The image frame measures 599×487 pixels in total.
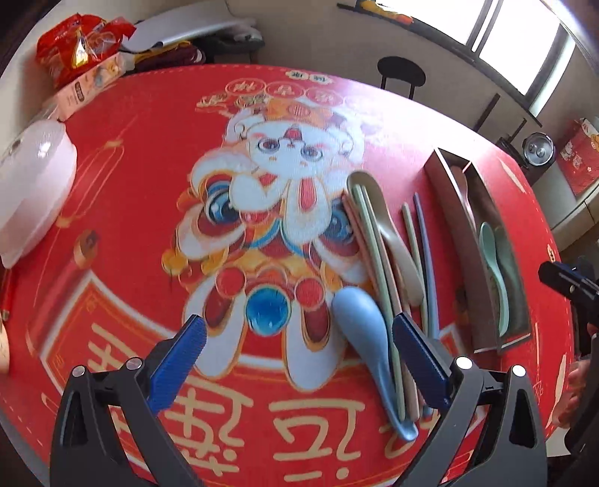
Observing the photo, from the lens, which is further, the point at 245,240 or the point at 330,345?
the point at 245,240

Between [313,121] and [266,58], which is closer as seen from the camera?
[313,121]

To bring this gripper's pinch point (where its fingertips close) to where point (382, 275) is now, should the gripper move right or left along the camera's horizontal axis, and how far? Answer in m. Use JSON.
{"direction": "right", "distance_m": 0.073}

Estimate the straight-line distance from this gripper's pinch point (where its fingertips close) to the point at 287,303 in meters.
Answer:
0.052

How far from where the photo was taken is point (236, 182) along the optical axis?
229 millimetres

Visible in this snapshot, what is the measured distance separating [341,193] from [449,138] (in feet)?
1.186

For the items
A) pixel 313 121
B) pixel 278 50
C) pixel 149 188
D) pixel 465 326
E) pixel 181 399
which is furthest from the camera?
pixel 278 50

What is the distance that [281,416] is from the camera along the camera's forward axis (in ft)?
0.456

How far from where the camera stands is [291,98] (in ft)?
1.087

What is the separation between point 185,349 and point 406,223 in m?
0.236

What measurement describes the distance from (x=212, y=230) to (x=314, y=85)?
368 millimetres

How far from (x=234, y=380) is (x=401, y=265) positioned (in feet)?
0.552

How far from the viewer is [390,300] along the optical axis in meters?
0.181

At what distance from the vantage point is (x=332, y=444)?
0.429 feet

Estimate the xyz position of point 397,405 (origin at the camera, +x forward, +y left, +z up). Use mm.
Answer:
(142, -80, -125)

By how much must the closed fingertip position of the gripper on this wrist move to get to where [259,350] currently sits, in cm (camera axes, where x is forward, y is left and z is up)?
(3.0, 2.8, -4.1)

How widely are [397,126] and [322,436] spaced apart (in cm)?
44.7

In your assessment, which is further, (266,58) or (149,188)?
(266,58)

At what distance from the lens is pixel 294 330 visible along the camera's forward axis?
0.563 feet

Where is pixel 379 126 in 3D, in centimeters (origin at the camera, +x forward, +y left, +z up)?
(33.0, -13.6, 20.6)

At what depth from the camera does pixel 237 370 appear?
0.151 meters

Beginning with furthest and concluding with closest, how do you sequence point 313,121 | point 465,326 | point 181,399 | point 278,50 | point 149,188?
point 278,50 → point 313,121 → point 149,188 → point 465,326 → point 181,399

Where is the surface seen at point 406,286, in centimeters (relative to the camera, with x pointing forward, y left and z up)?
(18.9, -9.7, -3.3)

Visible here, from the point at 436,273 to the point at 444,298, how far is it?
0.028m

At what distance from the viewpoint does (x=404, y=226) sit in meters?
0.236

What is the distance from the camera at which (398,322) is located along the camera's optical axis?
0.347ft

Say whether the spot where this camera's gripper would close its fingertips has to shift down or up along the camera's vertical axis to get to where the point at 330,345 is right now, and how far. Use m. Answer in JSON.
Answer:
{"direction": "down", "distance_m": 0.041}
